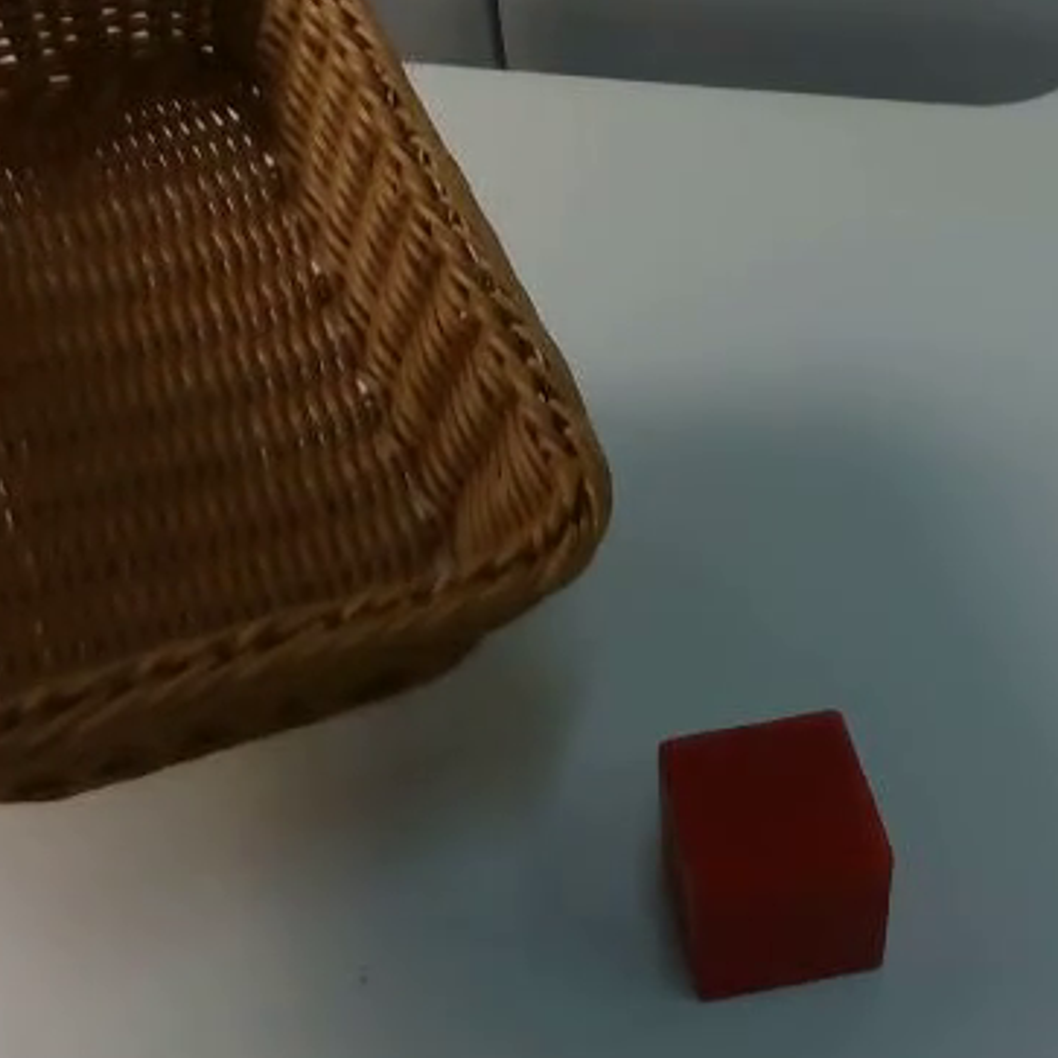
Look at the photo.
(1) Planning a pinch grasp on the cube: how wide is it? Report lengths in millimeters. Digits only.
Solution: 55
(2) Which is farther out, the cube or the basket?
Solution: basket
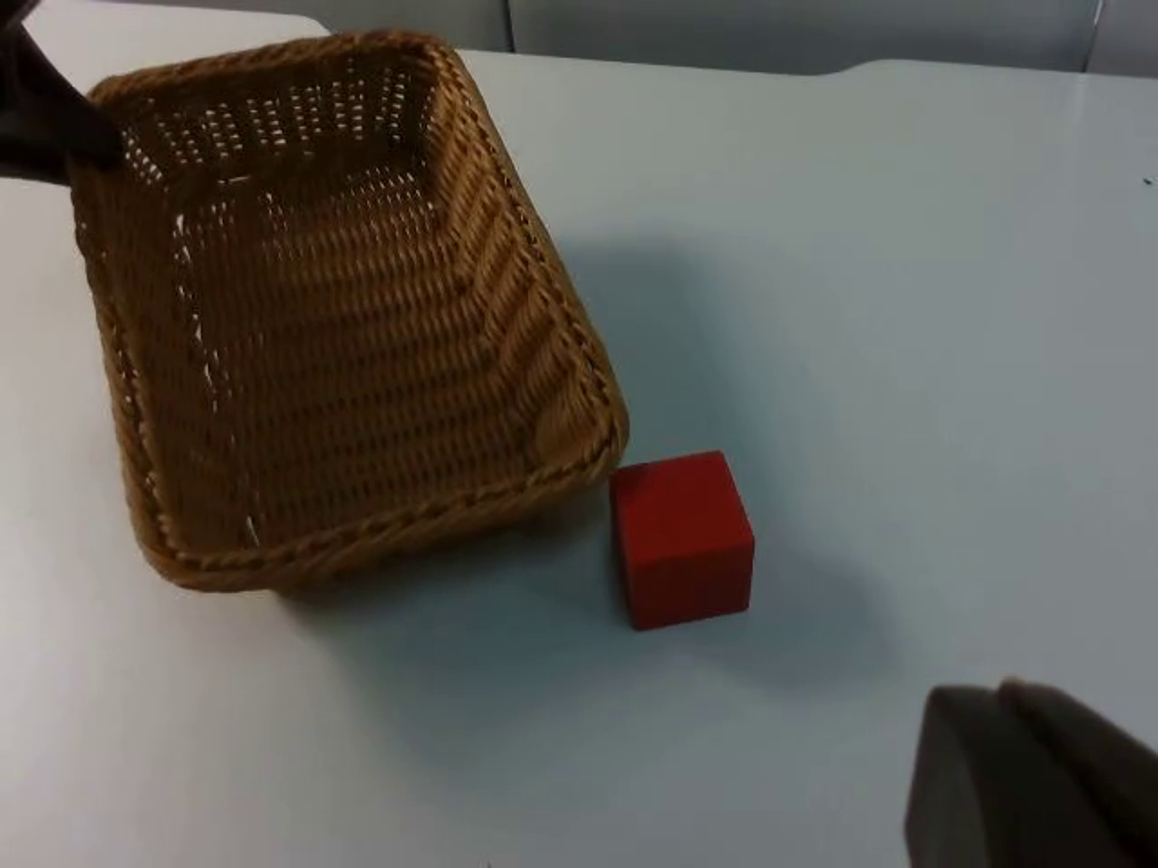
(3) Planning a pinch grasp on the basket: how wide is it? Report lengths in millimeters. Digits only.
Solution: 194
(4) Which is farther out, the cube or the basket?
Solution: basket
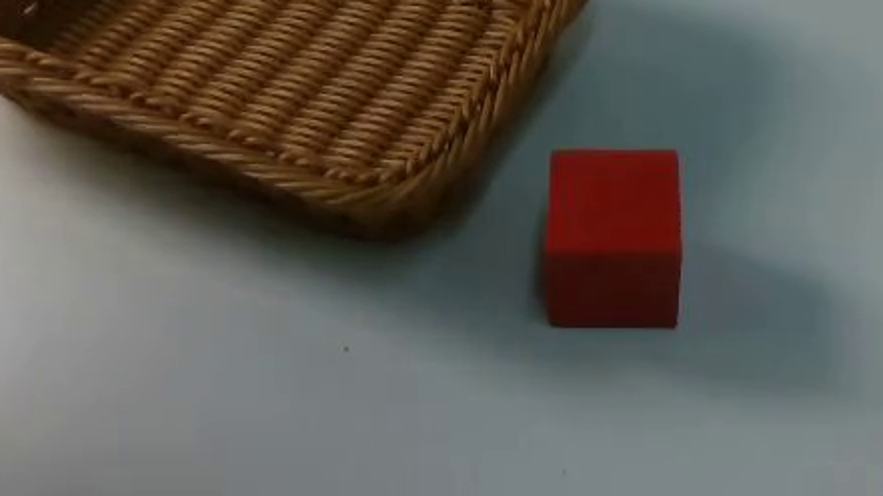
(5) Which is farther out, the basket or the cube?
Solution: basket
